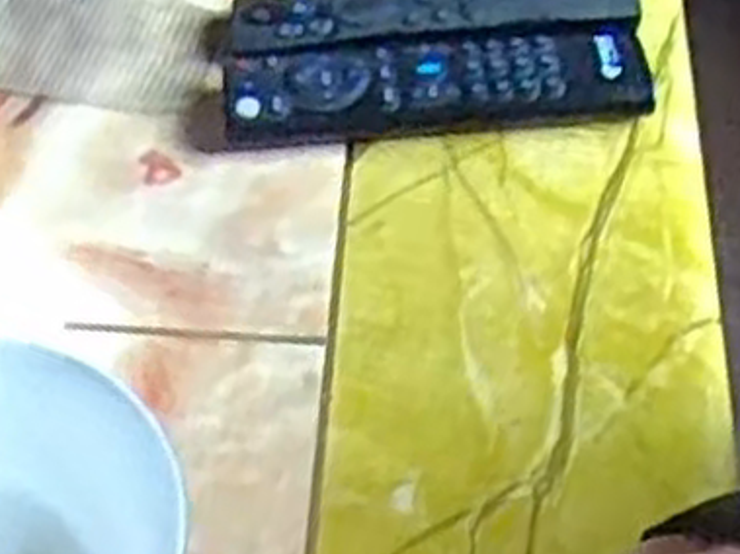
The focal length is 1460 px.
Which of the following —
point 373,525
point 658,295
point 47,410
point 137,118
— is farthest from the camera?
point 137,118

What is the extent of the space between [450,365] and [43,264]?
151mm

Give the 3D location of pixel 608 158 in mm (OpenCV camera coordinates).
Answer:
(89, -44, 568)

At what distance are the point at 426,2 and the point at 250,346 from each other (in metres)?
0.175

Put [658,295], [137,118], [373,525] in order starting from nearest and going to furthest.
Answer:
1. [373,525]
2. [658,295]
3. [137,118]

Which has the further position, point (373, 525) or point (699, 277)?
point (699, 277)

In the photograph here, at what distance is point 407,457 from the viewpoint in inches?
18.43

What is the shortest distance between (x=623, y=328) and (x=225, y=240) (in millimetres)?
145

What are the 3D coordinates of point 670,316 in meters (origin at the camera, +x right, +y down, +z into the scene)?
(0.103, 0.014, 0.514)

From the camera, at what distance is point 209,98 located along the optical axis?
1.927 feet

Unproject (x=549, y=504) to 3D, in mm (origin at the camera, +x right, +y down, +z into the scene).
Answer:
(56, 71, 459)

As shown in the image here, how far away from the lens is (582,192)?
55.8 centimetres

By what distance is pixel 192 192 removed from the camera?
1.810 feet

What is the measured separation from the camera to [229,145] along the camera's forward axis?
0.568 metres

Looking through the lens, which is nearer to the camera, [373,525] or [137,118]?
[373,525]

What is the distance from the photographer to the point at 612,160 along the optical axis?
0.567 m

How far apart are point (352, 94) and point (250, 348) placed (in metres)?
0.120

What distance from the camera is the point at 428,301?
516mm

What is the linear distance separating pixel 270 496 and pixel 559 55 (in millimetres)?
225

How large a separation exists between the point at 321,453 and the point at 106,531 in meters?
0.095

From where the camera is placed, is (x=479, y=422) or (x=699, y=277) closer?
(x=479, y=422)

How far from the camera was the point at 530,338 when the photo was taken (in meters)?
0.507

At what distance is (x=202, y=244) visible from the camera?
21.10 inches
